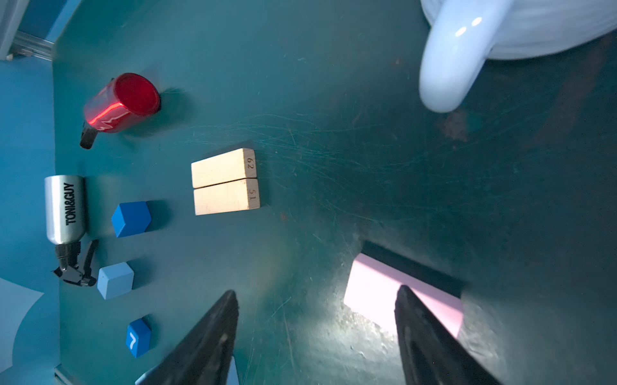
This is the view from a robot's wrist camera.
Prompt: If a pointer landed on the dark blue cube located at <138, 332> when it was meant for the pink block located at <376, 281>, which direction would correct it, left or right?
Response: right

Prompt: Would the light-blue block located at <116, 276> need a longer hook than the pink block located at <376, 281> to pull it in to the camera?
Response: yes

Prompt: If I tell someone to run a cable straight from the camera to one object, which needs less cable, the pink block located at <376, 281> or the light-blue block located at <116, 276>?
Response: the pink block

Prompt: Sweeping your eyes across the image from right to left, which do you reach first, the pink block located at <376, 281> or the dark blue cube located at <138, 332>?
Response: the pink block

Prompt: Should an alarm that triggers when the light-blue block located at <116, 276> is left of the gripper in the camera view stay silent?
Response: no

